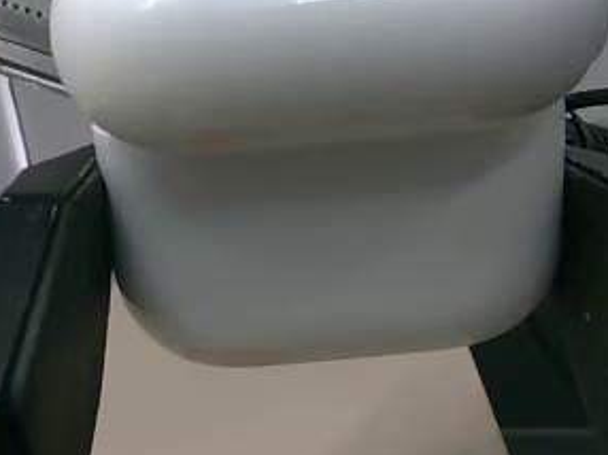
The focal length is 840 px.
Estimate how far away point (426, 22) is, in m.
0.071
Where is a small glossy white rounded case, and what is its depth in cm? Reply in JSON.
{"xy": [319, 94], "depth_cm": 7.3}
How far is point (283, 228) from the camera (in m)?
0.086
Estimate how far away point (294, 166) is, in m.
0.083
